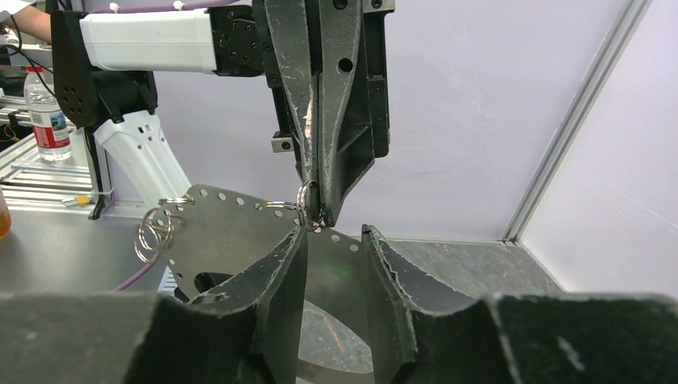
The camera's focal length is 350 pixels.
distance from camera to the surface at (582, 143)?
0.787 metres

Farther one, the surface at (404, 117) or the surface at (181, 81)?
the surface at (404, 117)

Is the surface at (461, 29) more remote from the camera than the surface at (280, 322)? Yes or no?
yes

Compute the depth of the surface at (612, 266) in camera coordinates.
0.702 metres

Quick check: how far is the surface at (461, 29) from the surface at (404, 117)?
0.199 metres

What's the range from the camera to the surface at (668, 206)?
0.618 metres

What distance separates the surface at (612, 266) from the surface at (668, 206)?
0.157 metres

